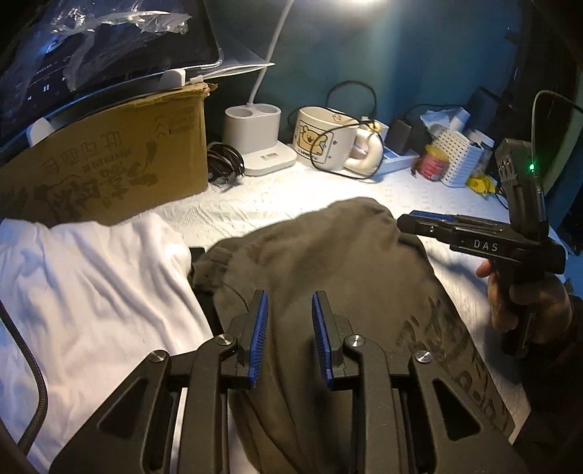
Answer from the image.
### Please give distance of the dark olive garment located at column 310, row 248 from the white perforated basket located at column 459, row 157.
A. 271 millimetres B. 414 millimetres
B.

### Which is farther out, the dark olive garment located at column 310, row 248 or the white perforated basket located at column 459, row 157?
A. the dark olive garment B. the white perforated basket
B.

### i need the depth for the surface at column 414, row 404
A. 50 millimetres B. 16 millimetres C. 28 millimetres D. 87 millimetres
A.

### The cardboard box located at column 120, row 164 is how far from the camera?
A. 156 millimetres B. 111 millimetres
A.

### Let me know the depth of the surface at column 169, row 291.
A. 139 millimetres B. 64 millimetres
A.

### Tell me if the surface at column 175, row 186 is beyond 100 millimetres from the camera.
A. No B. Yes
B.

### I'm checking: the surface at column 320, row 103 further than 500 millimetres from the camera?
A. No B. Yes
A.

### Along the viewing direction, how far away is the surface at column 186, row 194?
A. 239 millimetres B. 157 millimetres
A.

